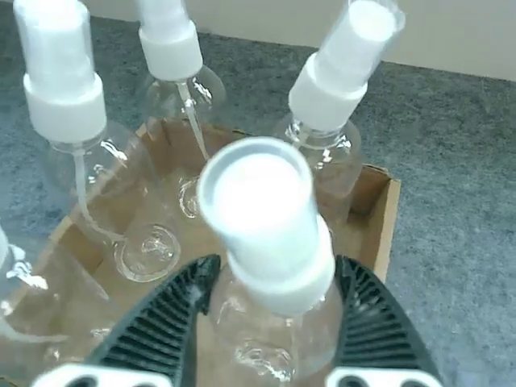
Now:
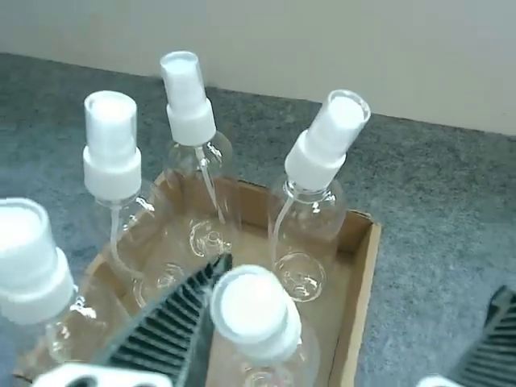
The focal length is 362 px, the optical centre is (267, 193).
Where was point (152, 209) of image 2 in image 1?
[124, 157]
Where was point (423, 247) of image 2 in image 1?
[444, 207]
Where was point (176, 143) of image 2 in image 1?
[155, 80]
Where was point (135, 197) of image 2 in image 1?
[100, 141]
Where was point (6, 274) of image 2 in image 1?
out of view
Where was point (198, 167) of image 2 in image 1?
[183, 110]
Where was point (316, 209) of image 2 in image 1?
[327, 157]
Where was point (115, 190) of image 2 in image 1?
[72, 128]
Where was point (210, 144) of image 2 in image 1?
[195, 81]
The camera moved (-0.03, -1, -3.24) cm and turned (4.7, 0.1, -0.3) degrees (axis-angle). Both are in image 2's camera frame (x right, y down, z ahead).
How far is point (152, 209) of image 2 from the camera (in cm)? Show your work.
Same point in image 1: (124, 157)
Lens distortion: small
Corrected for the turn = (124, 157) rotated by (-4.7, -0.1, 0.3) degrees = (124, 186)
Parallax in x = 124 - 152 = -28 px
Pixels from centre = 124 - 267 = -143 px
Depth = (focal length · move right - pixels from centre · move ahead) / parallax = (362 · (-0.03) - (-143) · (-3.24)) / (-28) = (-10.86 - 463.32) / (-28) = -474.18 / (-28) = 16.9 cm
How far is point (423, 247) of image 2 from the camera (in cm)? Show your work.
Same point in image 1: (444, 207)
Lens distortion: small
Corrected for the turn = (444, 207) rotated by (-4.7, -0.1, 0.3) degrees = (444, 238)
Parallax in x = 444 - 423 = 21 px
Pixels from centre = 444 - 267 = 177 px
Depth = (focal length · move right - pixels from centre · move ahead) / parallax = (362 · (-0.03) - 177 · (-3.24)) / 21 = (-10.86 - (-573.48)) / 21 = 562.62 / 21 = 26.8 cm
